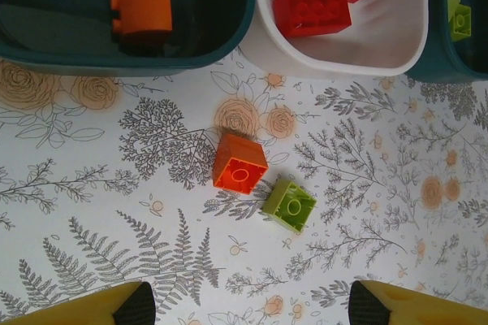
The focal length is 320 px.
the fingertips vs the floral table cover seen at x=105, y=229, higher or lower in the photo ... Lower.
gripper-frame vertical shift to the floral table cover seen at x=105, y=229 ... Down: 2.1 inches.
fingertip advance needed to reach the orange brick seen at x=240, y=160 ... 5.5 inches.
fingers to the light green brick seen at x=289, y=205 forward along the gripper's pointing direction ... 6.4 inches.
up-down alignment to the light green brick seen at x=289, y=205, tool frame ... Down: 2.5 inches.
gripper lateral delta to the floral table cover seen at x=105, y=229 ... Left: 3.9 inches.
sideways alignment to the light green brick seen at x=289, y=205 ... Right: 1.4 inches.
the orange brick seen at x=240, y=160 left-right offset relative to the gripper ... Left: 0.2 inches.
